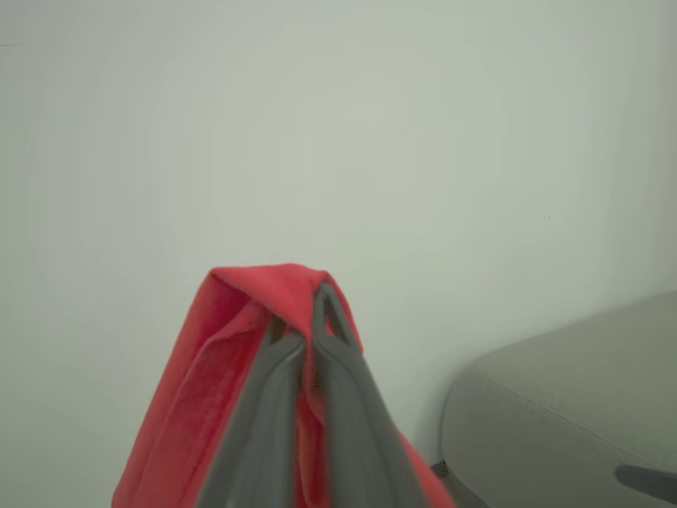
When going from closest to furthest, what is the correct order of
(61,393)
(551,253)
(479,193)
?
(61,393)
(479,193)
(551,253)

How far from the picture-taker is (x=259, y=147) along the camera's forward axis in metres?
0.49

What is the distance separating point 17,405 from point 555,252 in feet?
3.42

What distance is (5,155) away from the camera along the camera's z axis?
0.36 m

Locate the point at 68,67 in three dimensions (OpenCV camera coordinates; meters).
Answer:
(-0.321, -0.223, 0.373)

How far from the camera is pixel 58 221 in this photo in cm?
39.8

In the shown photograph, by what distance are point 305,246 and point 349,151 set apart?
6.72 inches

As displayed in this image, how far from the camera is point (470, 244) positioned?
71.7 cm

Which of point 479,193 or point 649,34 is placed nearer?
point 479,193

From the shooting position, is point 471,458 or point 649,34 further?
point 649,34

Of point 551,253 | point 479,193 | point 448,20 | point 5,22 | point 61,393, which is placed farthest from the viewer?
point 551,253

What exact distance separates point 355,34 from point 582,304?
0.88m

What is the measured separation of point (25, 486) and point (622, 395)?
2.827ft

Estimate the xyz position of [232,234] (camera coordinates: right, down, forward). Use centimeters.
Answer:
(-15.6, -2.8, 50.1)

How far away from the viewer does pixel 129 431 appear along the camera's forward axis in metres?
0.48

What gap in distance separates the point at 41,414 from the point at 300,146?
514 millimetres

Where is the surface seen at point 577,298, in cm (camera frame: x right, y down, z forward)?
(61.7, 11.6, 92.5)

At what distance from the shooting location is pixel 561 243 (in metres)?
0.85

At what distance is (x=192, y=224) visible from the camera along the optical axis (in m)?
0.47

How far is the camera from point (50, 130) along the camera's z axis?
0.38m

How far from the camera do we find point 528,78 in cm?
70.1

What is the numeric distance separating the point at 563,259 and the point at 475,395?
434mm

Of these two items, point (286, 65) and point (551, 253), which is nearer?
point (286, 65)
